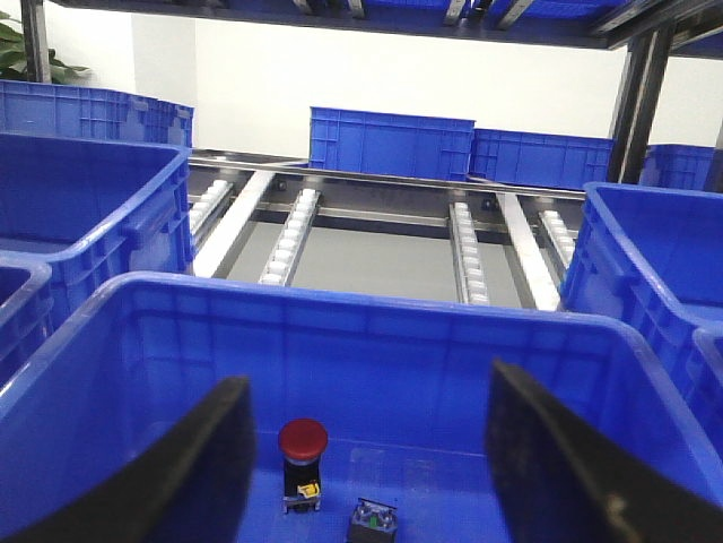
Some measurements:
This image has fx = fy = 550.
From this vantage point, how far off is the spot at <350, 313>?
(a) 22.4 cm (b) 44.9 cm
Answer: (b)
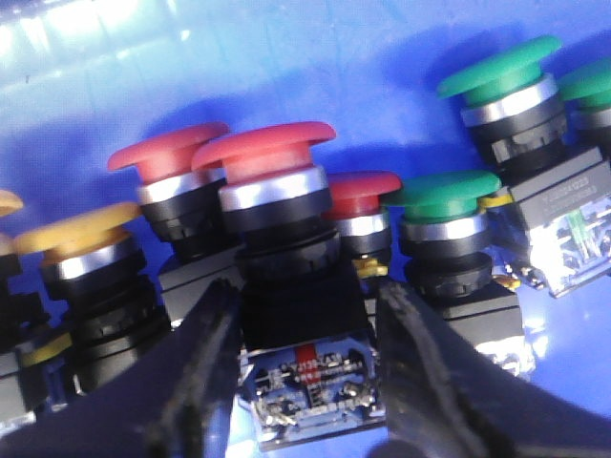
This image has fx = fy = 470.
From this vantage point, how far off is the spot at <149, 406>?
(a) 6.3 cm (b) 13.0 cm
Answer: (a)
